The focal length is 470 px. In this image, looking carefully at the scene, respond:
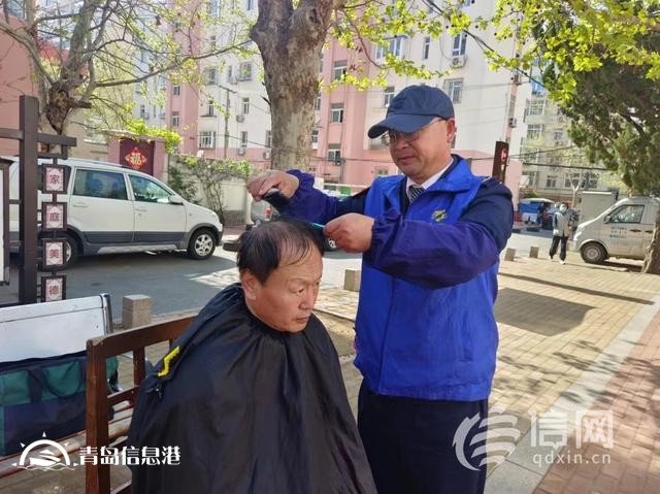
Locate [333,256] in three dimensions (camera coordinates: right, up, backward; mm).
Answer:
(89, -228, -11648)

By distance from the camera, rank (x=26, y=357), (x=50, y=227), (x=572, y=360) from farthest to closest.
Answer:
(x=572, y=360), (x=50, y=227), (x=26, y=357)

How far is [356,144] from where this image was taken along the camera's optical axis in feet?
82.0

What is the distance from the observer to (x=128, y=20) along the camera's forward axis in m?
6.85

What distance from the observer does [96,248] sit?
7832 millimetres

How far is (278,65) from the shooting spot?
384 cm

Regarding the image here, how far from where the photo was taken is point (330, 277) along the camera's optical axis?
8.70 m

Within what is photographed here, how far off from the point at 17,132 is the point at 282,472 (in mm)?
2730

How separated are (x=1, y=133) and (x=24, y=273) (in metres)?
0.90

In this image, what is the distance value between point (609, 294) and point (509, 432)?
21.8ft

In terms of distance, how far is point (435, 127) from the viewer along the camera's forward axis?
149 centimetres

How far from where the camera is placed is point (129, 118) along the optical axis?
10.3 meters

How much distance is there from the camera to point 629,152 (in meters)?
11.7

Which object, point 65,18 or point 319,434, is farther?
point 65,18

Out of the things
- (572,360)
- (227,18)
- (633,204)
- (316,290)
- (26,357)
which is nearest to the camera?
(316,290)

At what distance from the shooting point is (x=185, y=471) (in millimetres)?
1255

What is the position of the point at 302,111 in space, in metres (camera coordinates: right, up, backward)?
(-0.23, 1.12, -3.94)

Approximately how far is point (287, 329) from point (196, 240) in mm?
8298

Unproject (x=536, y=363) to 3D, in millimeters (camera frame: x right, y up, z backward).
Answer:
(2067, -1165, -4742)

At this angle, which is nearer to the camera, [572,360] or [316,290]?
[316,290]

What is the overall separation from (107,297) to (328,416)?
59.3 inches

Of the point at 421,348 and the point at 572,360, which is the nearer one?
the point at 421,348

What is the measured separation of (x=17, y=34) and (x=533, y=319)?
26.8 ft
